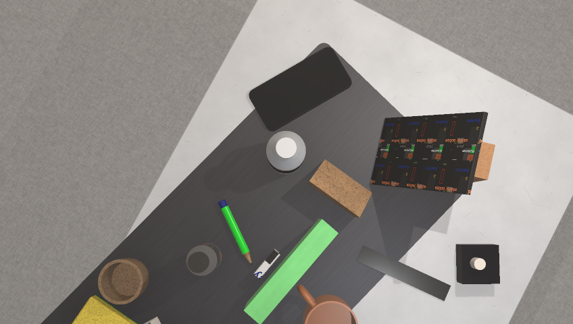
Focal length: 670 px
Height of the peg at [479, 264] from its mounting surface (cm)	2.3 cm
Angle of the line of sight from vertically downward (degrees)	5 degrees
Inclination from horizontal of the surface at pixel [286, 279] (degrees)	0 degrees
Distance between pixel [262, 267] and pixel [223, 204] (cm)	12.1 cm
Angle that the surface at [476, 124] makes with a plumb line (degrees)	25 degrees
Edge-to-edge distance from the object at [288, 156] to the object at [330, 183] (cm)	2.5 cm
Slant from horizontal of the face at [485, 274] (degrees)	0 degrees
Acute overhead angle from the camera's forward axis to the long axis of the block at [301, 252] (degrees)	37 degrees
